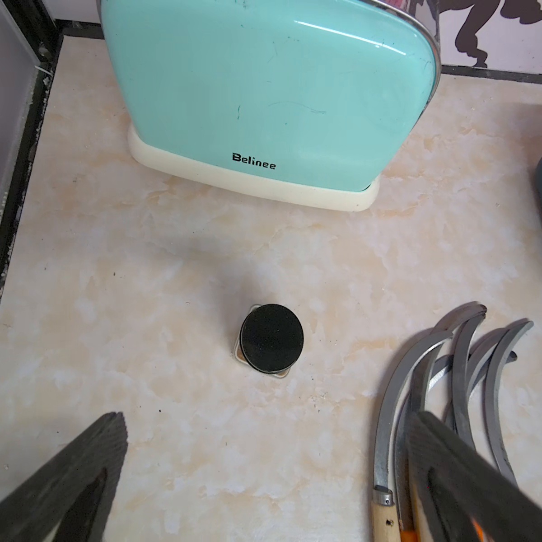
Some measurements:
Along the hand's own axes, what displacement gets it to the mint-green toaster? (in cm) To get to the mint-green toaster: 0.9 centimeters to the right, 8.8 centimeters up and 18.0 centimeters forward.
What is the forward (approach-axis) distance from the jaw tips to the black lid? (in cm) Roughly 9.4 centimeters.
The gripper needs to line up with the black lid; what side-to-side move does that take? (in cm) Roughly 0.5 centimeters to the right for the black lid.
